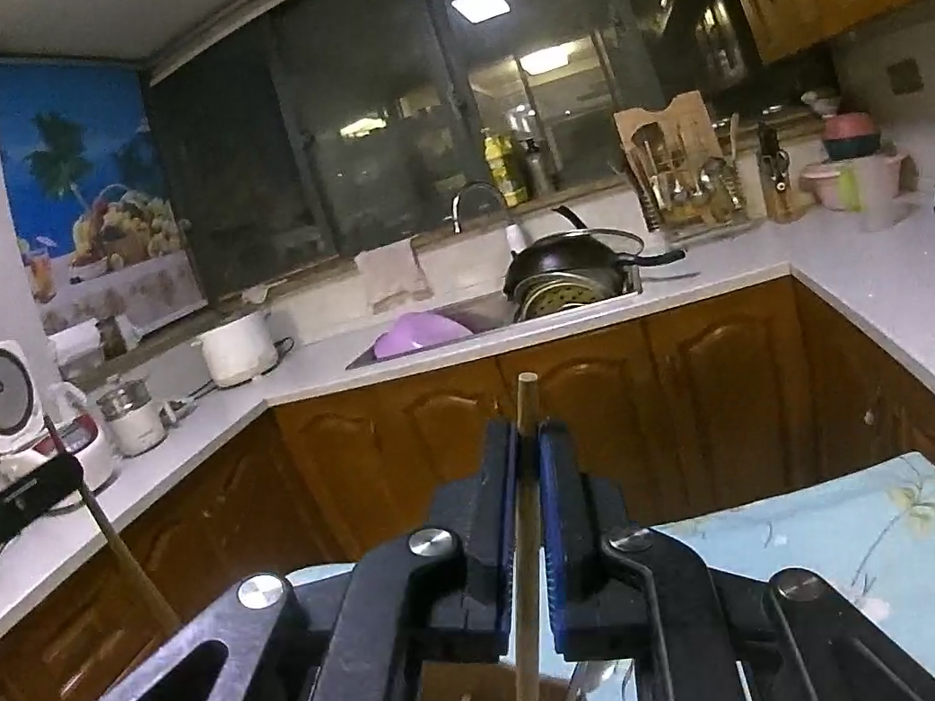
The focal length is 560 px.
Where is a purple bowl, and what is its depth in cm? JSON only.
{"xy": [416, 331], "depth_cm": 153.3}
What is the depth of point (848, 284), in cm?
87.3
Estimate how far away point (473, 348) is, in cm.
129.4
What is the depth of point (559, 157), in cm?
183.4
